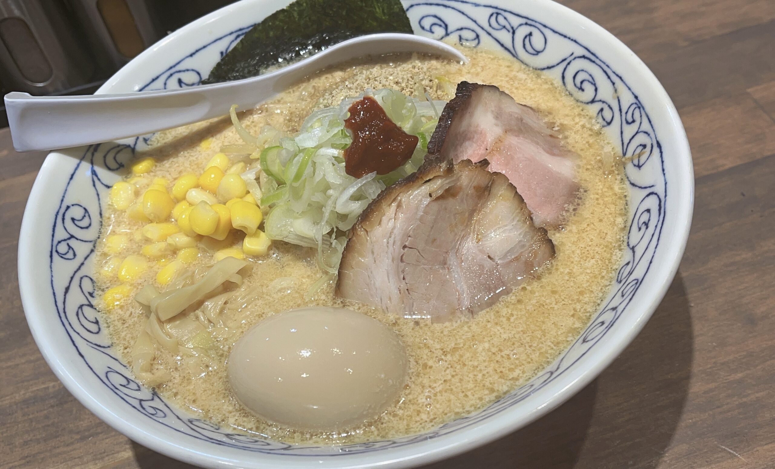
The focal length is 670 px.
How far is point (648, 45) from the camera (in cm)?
30.0
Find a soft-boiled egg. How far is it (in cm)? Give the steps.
Pixel: (318, 368)
Edge pixels: (229, 370), (405, 365)
Apparent span = sqrt((405 - 229)^2 + (370 - 365)^2) = 176 px
Actual span ≈ 5.0 cm
Distance from the camera = focal length * actual span / apparent span = 670 * 5.0 / 176 = 19.0 cm
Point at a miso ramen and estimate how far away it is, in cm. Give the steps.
Pixel: (367, 239)
Edge pixels: (99, 281), (626, 192)
Apparent span = sqrt((626 - 99)^2 + (281 - 192)^2) = 534 px
Actual span ≈ 17.5 cm
Distance from the camera = focal length * actual span / apparent span = 670 * 17.5 / 534 = 22.0 cm
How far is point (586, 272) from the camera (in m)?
0.207
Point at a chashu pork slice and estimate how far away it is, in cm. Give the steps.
Pixel: (443, 243)
Edge pixels: (339, 271), (529, 220)
Apparent span = sqrt((529 - 339)^2 + (271 - 220)^2) = 197 px
Actual span ≈ 6.2 cm
Distance from the camera = focal length * actual span / apparent span = 670 * 6.2 / 197 = 21.1 cm
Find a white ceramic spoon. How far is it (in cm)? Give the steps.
Pixel: (179, 104)
Edge pixels: (11, 135), (458, 51)
Apparent span = sqrt((458 - 11)^2 + (135 - 51)^2) = 455 px
Actual span ≈ 16.5 cm
Distance from the camera = focal length * actual span / apparent span = 670 * 16.5 / 455 = 24.3 cm
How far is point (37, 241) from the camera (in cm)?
20.7
